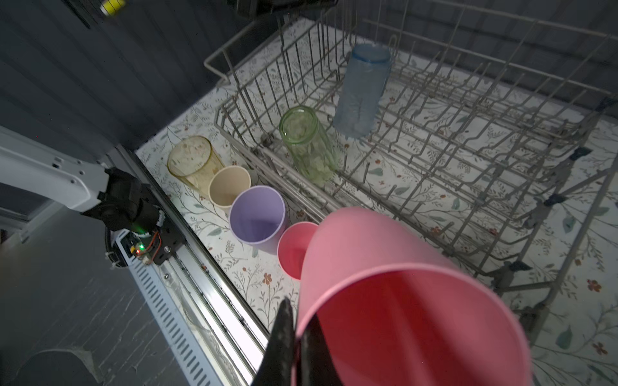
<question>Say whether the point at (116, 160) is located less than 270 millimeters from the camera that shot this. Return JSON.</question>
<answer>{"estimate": false}</answer>
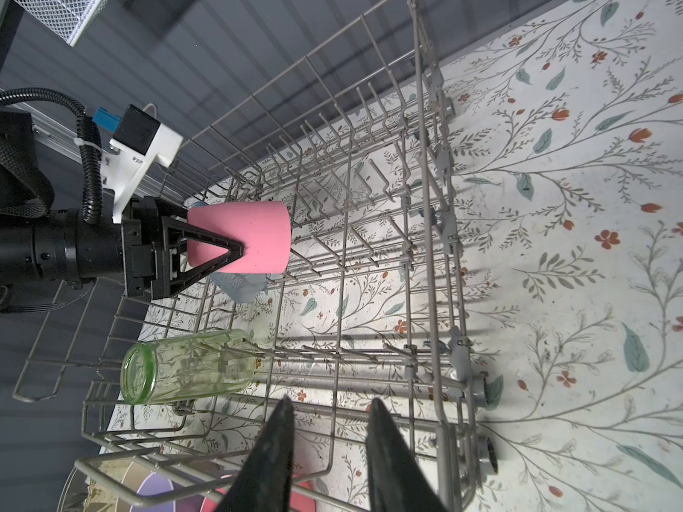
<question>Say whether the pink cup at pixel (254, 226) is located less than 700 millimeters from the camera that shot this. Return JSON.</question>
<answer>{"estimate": true}</answer>
